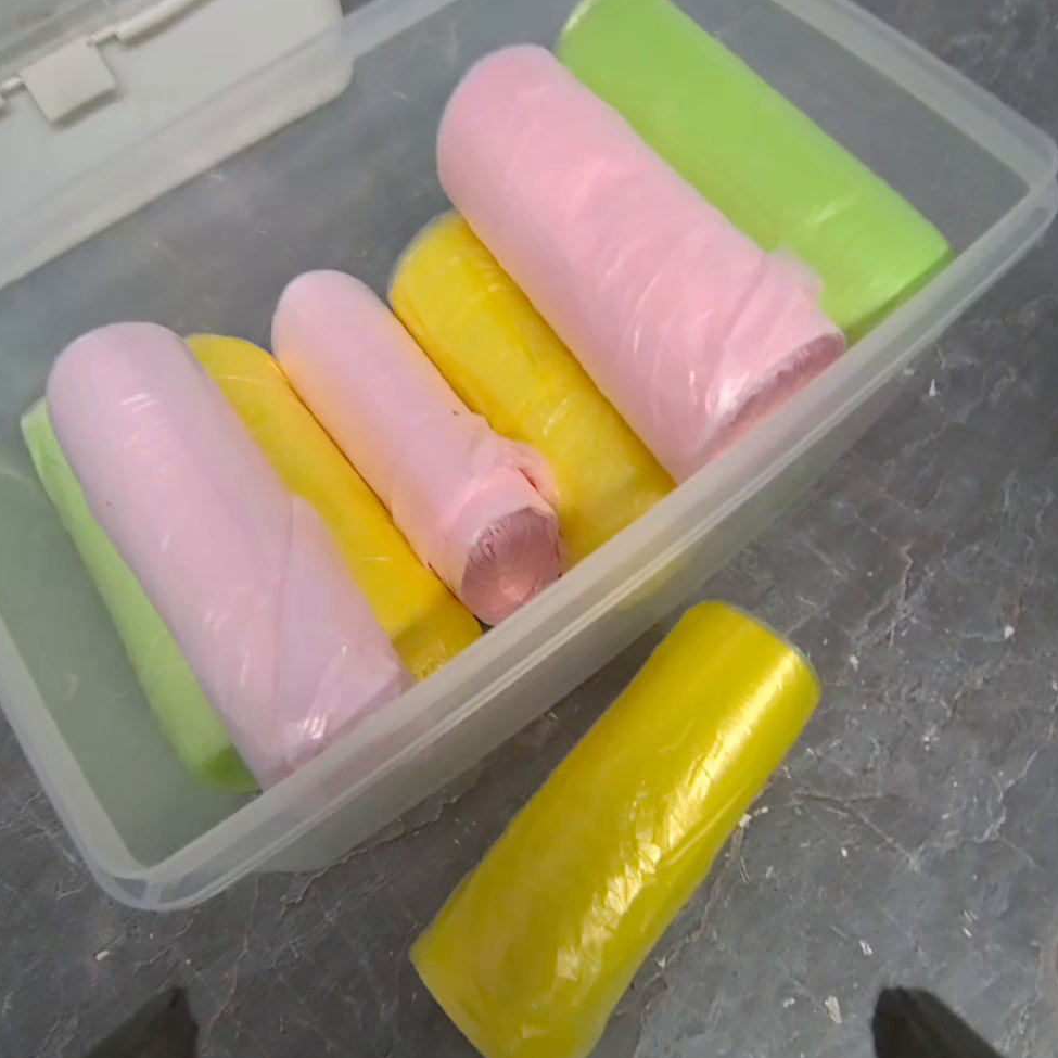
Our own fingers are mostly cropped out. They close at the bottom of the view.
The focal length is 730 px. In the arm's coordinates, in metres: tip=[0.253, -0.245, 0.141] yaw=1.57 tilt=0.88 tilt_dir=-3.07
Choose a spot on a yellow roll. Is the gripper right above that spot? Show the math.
Yellow roll: at (547, 930)
Going straight down, the gripper lands at: (554, 1005)
Error right in the image ≈ -0.002 m
Error up in the image ≈ 0.016 m
Image right, in the arm's axes = (cos(yaw), sin(yaw)) = (cos(1.57), sin(1.57)) = (0.001, 1.000)
Image up, in the arm's axes = (-sin(yaw), cos(yaw)) = (-1.000, 0.001)
Move = error right × image right + error up × image up = -0.002 × (0.001, 1.000) + 0.016 × (-1.000, 0.001) = (-0.016, -0.002) m
Target = tip + move = (0.253, -0.245) + (-0.016, -0.002) = (0.237, -0.247) m
Length of the move = √((-0.016)² + (-0.002)²) = 0.016 m
Lined up (within 0.02 m)? 0.016 < 0.02, so yes
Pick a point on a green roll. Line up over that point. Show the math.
Green roll: at (206, 753)
Going straight down, the gripper lands at: (554, 1005)
Error right in the image ≈ -0.097 m
Error up in the image ≈ 0.059 m
Image right, in the arm's axes = (cos(yaw), sin(yaw)) = (cos(1.57), sin(1.57)) = (0.001, 1.000)
Image up, in the arm's axes = (-sin(yaw), cos(yaw)) = (-1.000, 0.001)
Move = error right × image right + error up × image up = -0.097 × (0.001, 1.000) + 0.059 × (-1.000, 0.001) = (-0.059, -0.097) m
Target = tip + move = (0.253, -0.245) + (-0.059, -0.097) = (0.194, -0.342) m
Length of the move = √((-0.059)² + (-0.097)²) = 0.114 m
Already lined up (within 0.02 m)? 0.114 ≥ 0.02, so no
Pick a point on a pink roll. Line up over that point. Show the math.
Pink roll: at (691, 319)
Going straight down, the gripper lands at: (554, 1005)
Error right in the image ≈ 0.040 m
Error up in the image ≈ 0.151 m
Image right, in the arm's axes = (cos(yaw), sin(yaw)) = (cos(1.57), sin(1.57)) = (0.001, 1.000)
Image up, in the arm's axes = (-sin(yaw), cos(yaw)) = (-1.000, 0.001)
Move = error right × image right + error up × image up = 0.040 × (0.001, 1.000) + 0.151 × (-1.000, 0.001) = (-0.151, 0.040) m
Target = tip + move = (0.253, -0.245) + (-0.151, 0.040) = (0.102, -0.205) m
Length of the move = √((-0.151)² + 0.040²) = 0.156 m
Already lined up (within 0.02 m)? 0.156 ≥ 0.02, so no
